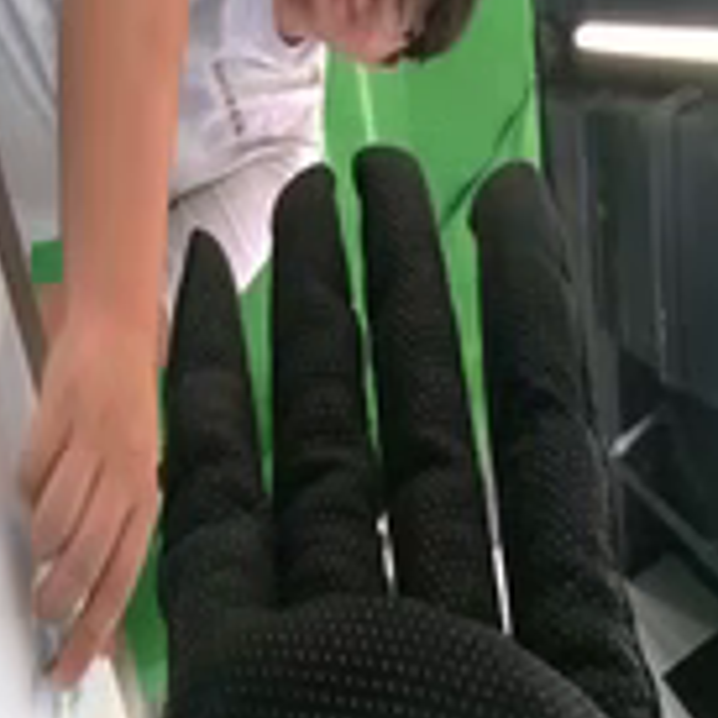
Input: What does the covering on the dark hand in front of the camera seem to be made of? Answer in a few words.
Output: Textured, dotted fabric
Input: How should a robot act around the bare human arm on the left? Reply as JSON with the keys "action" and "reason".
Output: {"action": "keep clear and do not grasp it", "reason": "it belongs to a person who could be hurt"}
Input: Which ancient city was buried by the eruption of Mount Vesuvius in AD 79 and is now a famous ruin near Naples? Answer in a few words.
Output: Pompeii
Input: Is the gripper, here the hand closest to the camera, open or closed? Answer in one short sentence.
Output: It is open, with its fingers extended.
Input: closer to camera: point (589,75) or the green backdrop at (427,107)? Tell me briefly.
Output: The green backdrop at (427,107).
